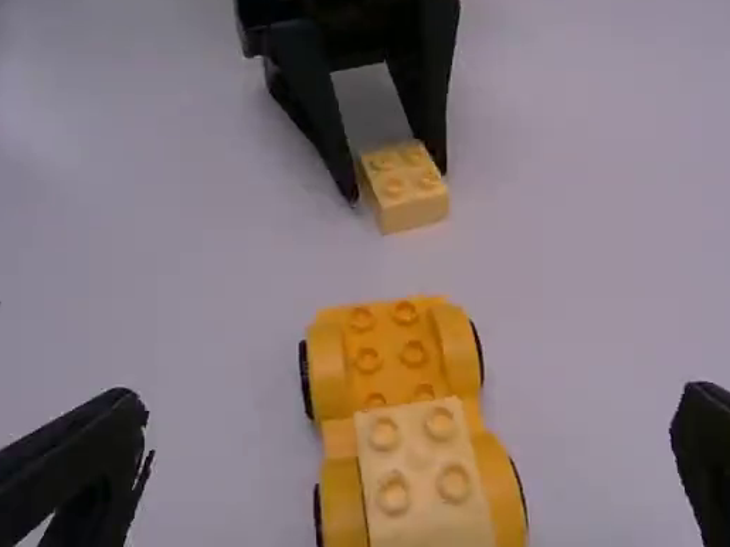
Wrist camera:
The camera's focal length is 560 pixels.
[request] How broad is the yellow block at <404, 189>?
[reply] 3.5 cm
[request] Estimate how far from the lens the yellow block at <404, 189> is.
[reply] 24.7 cm
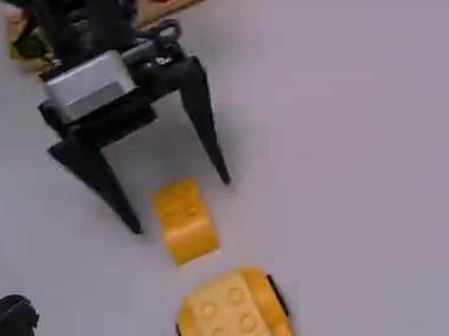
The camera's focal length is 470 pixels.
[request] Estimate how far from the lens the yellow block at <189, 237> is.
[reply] 30.4 cm
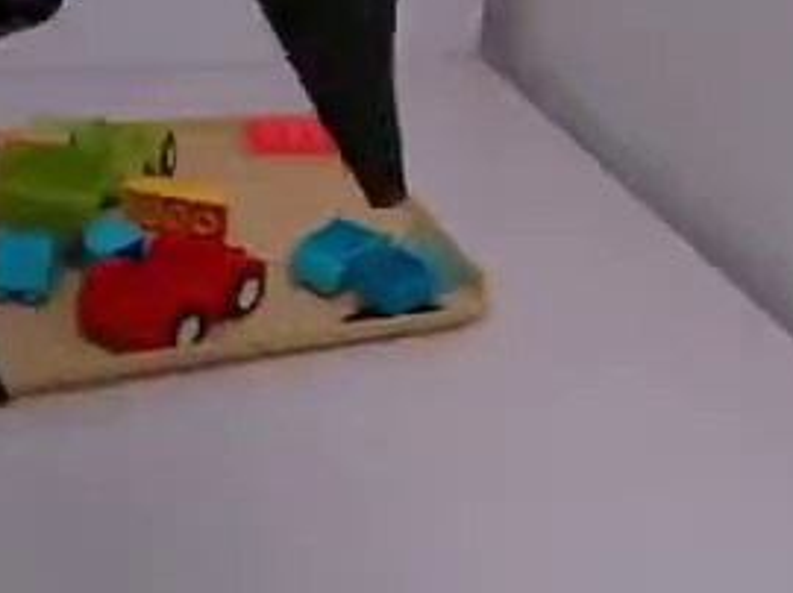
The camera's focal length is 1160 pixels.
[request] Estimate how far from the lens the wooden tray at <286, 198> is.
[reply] 73.6 cm
